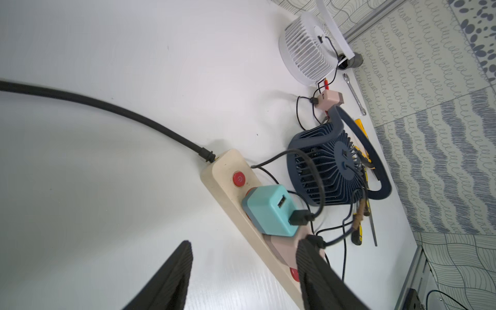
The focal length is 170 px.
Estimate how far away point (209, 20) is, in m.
0.282
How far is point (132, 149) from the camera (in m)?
0.167
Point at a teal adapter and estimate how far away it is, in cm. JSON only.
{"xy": [267, 203], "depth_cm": 15.0}
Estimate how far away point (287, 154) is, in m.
0.297
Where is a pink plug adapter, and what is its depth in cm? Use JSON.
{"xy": [329, 98], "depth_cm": 37.5}
